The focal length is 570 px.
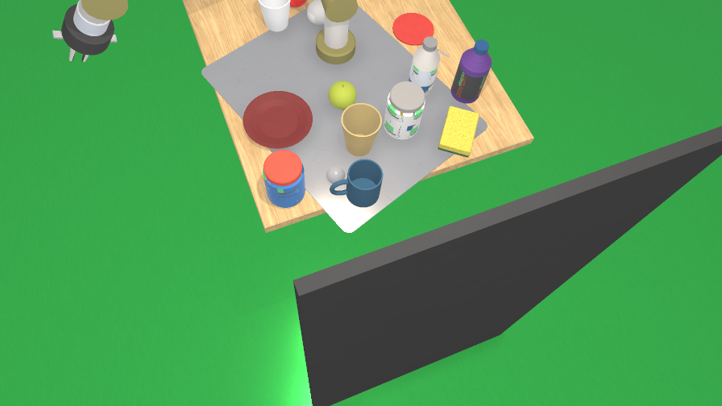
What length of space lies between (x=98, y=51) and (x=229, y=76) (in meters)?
0.302

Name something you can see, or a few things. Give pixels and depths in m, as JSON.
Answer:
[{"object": "coaster", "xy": [412, 28], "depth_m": 1.394}, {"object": "ball", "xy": [335, 174], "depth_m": 1.161}, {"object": "jar", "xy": [404, 109], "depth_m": 1.152}, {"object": "bottle", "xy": [425, 64], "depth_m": 1.210}]

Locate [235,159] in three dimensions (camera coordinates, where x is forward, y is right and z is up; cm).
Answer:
(211.5, -46.8, 16.4)

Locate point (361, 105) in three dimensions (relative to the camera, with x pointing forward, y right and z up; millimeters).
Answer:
(1174, 1, 201)

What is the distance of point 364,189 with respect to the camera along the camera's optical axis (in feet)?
3.621

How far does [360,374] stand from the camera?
1.407m

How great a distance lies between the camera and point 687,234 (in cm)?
209.0

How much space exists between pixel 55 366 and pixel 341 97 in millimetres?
1281

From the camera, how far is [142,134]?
2138mm

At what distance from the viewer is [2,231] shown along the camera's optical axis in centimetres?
193.7

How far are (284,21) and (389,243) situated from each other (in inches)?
36.27

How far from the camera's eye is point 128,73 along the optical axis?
7.400 ft

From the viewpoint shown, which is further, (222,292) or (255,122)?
(222,292)

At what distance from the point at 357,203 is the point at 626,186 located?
535mm

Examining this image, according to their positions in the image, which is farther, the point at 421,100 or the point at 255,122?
the point at 255,122

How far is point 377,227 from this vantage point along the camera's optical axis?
6.649 feet

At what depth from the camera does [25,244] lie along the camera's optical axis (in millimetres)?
1921

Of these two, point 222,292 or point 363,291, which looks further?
point 222,292
